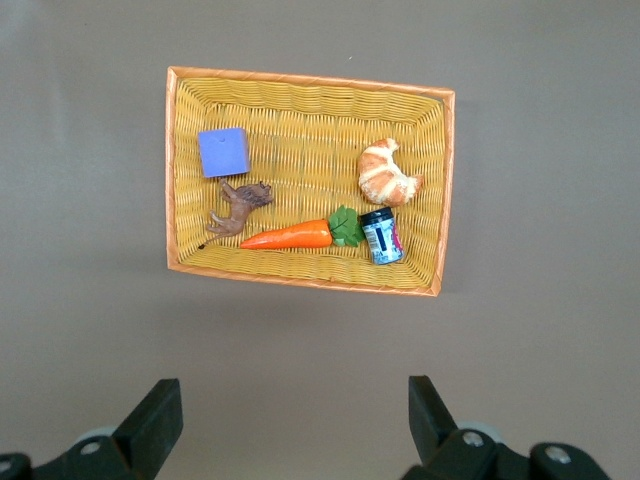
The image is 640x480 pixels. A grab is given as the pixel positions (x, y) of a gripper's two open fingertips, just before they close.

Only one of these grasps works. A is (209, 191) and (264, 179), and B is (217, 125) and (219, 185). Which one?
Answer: B

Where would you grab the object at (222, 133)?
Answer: [[227, 182], [229, 126]]

